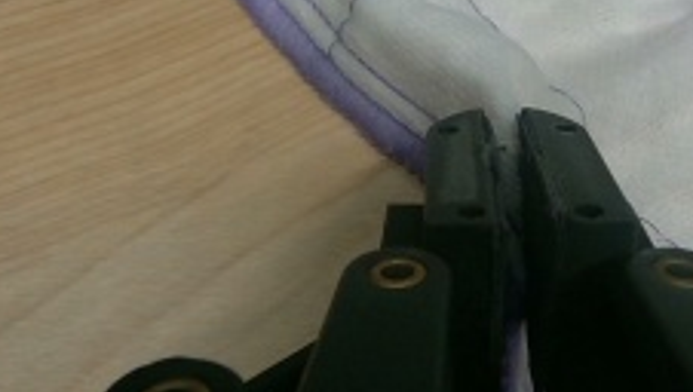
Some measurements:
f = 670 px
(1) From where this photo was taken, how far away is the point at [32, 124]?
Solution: about 12.2 cm
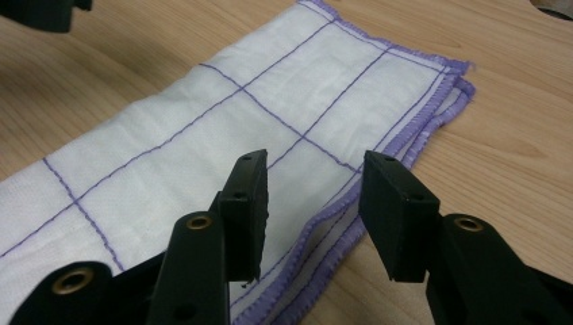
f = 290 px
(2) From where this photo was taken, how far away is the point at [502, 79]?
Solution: about 18.2 cm
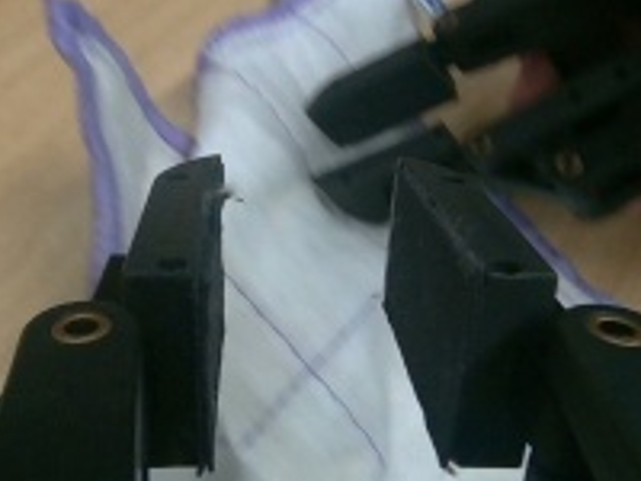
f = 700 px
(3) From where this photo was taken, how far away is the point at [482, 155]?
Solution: about 16.8 cm
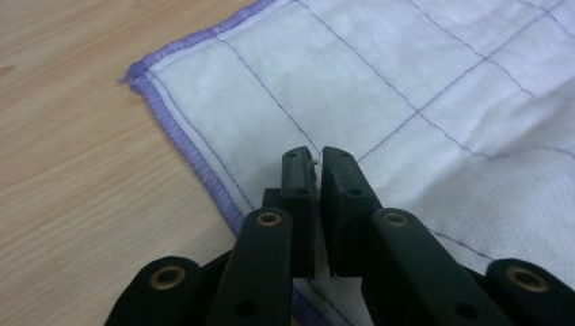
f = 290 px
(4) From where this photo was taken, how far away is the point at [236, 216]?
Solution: about 10.5 cm
